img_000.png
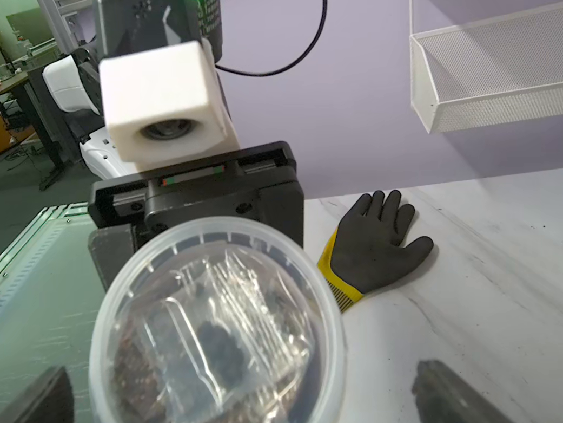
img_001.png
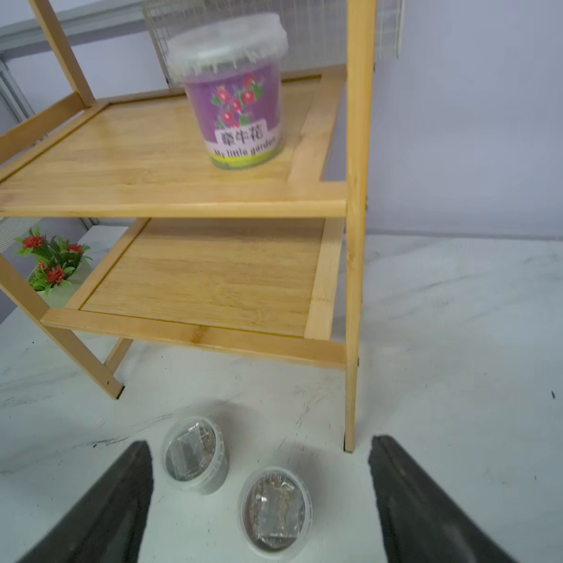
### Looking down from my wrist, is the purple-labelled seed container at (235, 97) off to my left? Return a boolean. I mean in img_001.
True

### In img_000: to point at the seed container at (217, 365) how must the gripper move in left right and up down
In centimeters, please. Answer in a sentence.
The in-plane displacement between the gripper axis and the seed container at (217, 365) amounts to 0.7 cm to the left and 0.2 cm up.

